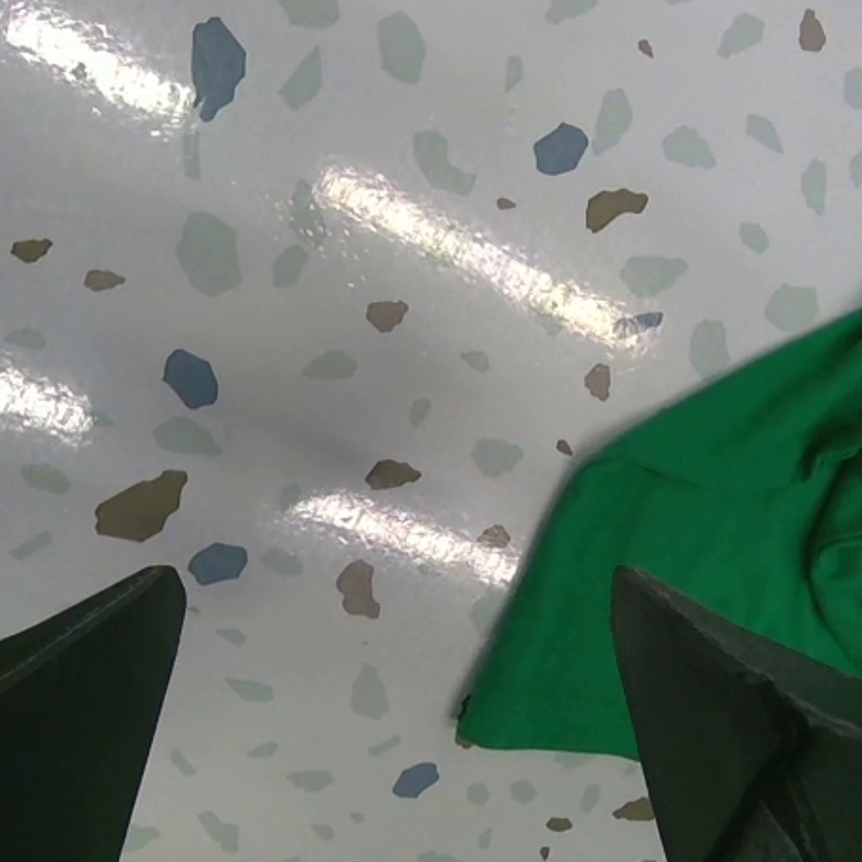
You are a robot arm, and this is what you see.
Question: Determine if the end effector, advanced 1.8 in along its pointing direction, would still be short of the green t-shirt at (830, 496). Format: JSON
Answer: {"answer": true}

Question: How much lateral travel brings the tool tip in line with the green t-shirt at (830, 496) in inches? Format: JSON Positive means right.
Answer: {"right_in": 5.6}

